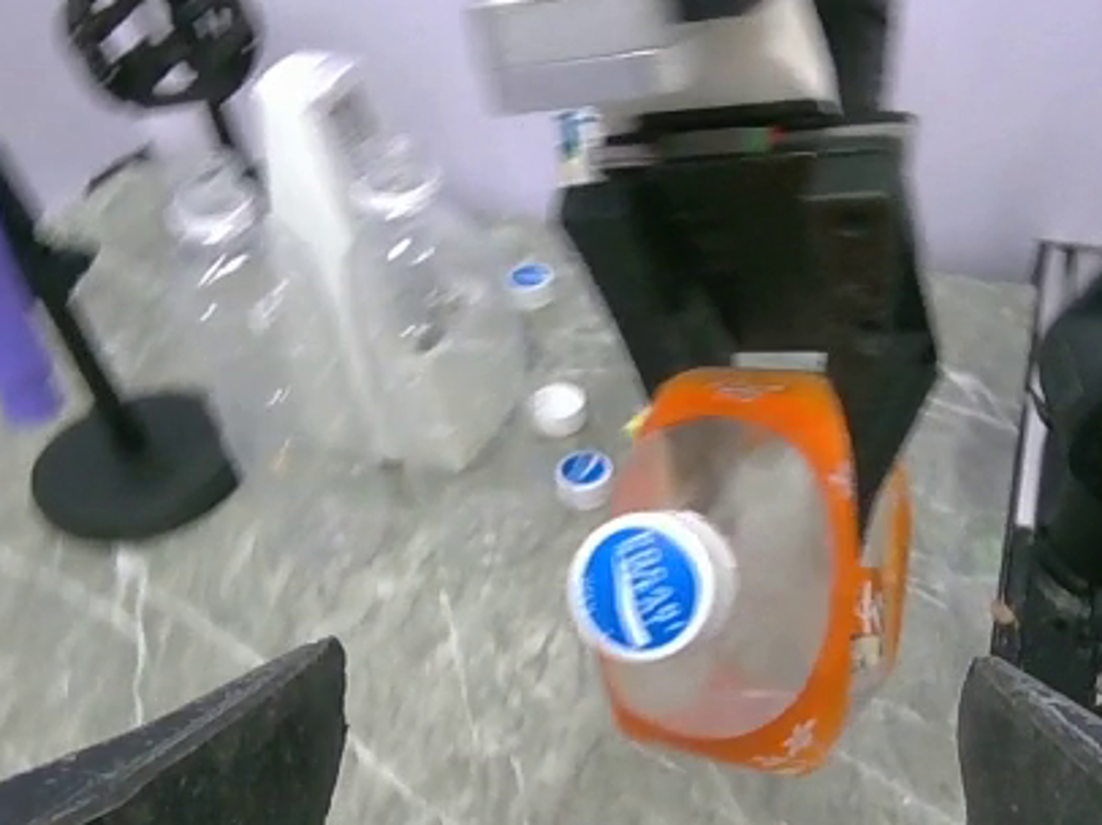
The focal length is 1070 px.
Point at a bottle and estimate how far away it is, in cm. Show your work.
Pixel: (435, 327)
Opposite edges: (353, 327), (500, 280)
Apparent span = sqrt((500 - 353)^2 + (327 - 280)^2) = 154 px
True span: about 6.6 cm
Distance from the camera = focal length * true span / apparent span = 1070 * 6.6 / 154 = 45.9 cm
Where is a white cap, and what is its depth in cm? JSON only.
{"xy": [584, 470], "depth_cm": 56.3}
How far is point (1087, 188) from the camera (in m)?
0.682
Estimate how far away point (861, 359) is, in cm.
27.5
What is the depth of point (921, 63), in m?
0.653
